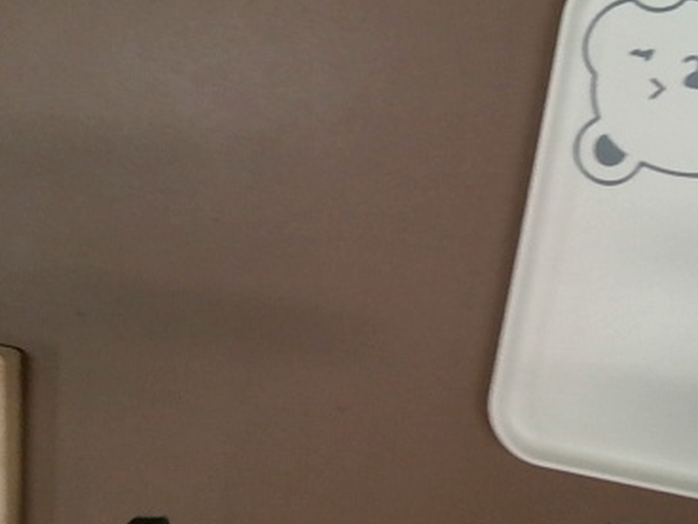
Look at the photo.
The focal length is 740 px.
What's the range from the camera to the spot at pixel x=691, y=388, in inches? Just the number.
15

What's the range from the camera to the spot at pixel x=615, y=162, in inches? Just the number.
14

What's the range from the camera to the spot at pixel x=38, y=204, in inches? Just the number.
18

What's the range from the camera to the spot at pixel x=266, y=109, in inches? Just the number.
16

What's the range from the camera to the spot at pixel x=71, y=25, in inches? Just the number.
17

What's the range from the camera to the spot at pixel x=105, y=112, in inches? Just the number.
17

